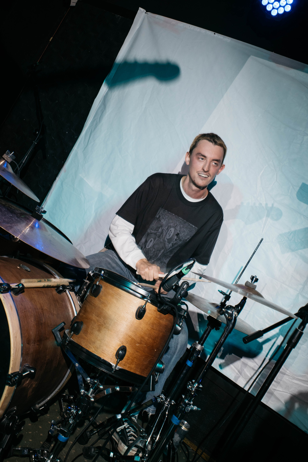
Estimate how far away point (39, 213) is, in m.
1.242
